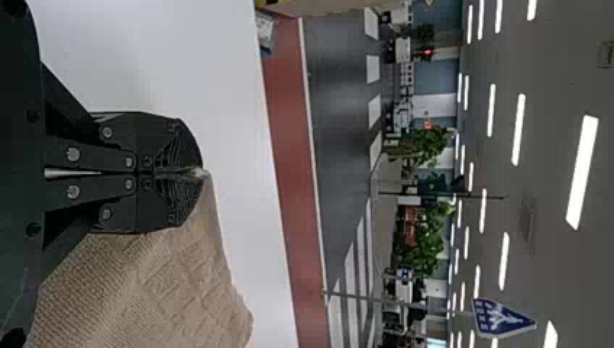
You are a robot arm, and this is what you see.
farther-by the spot at pixel [377, 65] vs the spot at pixel [367, 48] = 4.3 feet
farther-by the spot at pixel [517, 218] vs the spot at pixel [165, 55] = 17.2 feet
farther-by the spot at pixel [493, 290] vs the spot at pixel [268, 290] = 22.2 feet
